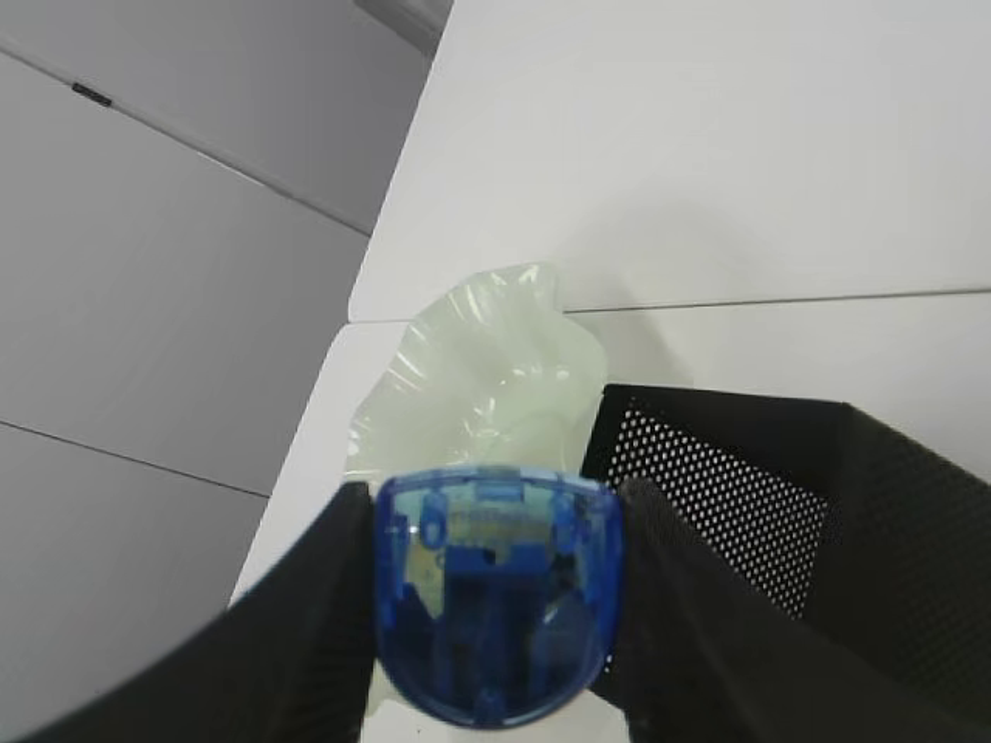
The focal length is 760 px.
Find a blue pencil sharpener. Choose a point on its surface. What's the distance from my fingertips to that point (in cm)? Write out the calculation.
Where the fingertips would meet: at (491, 502), depth: about 12.1 cm
Blue pencil sharpener: at (500, 558), depth: about 10.8 cm
Ahead = object depth - fingertip depth = 10.8 - 12.1 = -1.3 cm
Right of the fingertips: about 0.1 cm
Down from the fingertips: about 0.5 cm
Total distance = sqrt(ahead^2 + right^2 + down^2) = sqrt((-1.3)^2 + 0.1^2 + 0.5^2) = 1.4 cm
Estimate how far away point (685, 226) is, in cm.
37.5
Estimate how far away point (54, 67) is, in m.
0.962
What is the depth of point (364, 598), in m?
0.100
